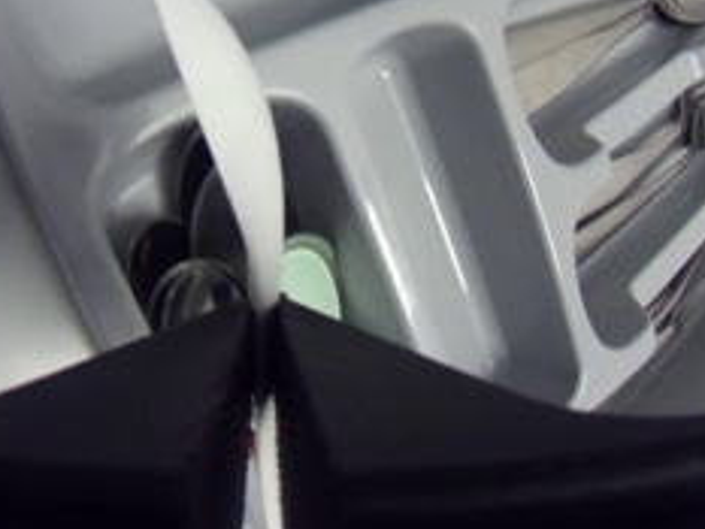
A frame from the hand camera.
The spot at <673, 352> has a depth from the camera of two hundred ninety-five millimetres.
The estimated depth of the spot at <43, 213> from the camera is one hundred thirty-seven millimetres.
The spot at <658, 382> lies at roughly two hundred eighty-four millimetres from the camera.
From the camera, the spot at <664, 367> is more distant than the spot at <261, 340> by one hundred eighty-seven millimetres.
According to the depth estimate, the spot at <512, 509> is forty-two millimetres from the camera.
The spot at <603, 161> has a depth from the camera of two hundred four millimetres.
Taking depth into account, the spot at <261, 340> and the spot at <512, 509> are sixty-six millimetres apart.
